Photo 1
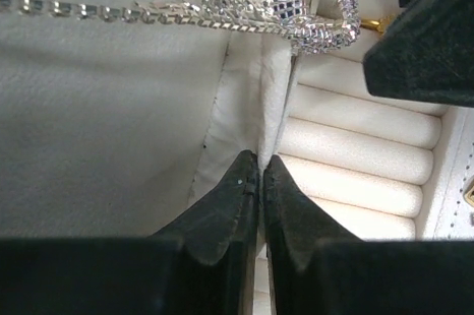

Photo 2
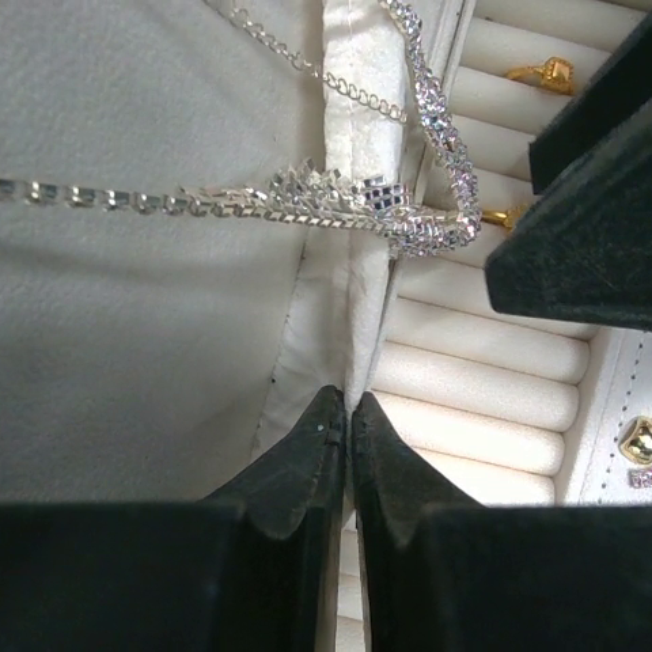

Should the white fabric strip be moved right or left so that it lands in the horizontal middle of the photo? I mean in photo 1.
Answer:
left
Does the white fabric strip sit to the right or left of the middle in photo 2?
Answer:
right
